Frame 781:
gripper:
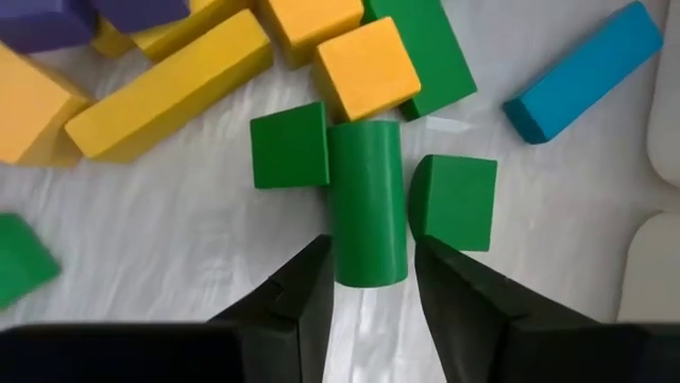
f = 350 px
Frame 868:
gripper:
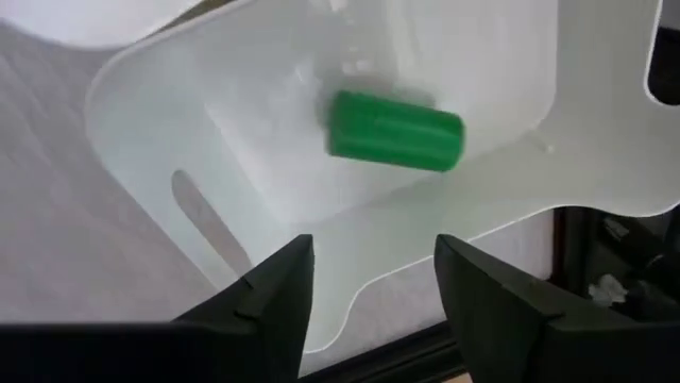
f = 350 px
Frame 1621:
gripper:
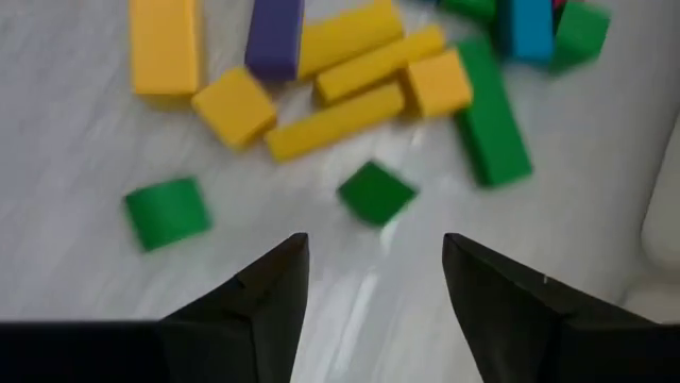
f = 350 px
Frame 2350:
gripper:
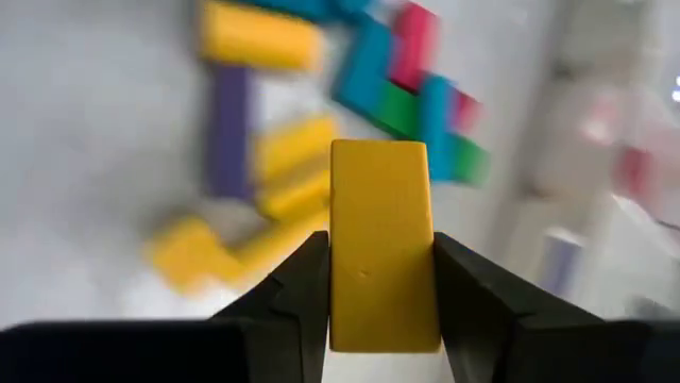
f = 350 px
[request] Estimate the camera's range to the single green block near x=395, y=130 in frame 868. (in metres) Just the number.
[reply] 0.165
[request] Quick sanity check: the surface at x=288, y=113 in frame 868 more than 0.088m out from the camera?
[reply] Yes.
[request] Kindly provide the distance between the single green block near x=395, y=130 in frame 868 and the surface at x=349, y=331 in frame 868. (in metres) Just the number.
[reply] 0.190
